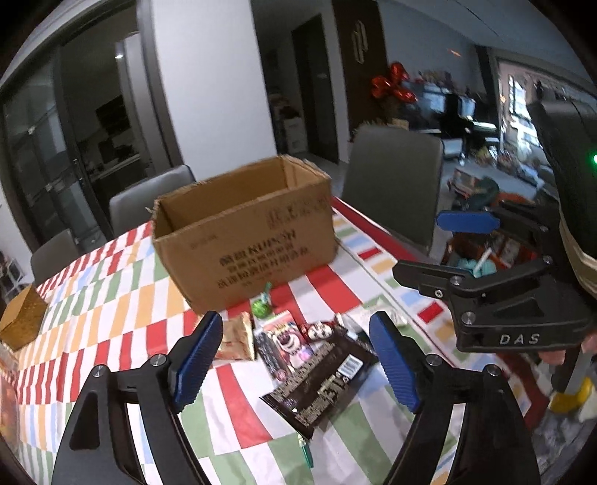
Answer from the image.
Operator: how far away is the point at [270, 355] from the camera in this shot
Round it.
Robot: 25 centimetres
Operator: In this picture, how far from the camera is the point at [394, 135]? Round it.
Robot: 66 centimetres
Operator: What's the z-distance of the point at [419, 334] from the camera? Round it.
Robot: 25 centimetres
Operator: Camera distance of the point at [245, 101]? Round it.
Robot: 116 centimetres
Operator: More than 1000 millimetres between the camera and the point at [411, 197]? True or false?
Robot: false
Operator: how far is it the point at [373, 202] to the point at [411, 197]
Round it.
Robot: 17 centimetres
